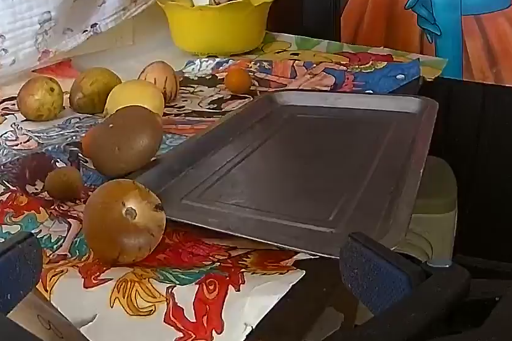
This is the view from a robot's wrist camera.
### Compared with the golden-brown round fruit at x=125, y=216, does the brown kiwi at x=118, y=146 have more room between it and the photo's top edge?
No

### After the wrist spins the camera 180 degrees about its viewing axis, where does the brown kiwi appear, right or left?
Right

### Nudging the brown kiwi so it sits further from the image's vertical centre line means moving it which way, left or right?
Left

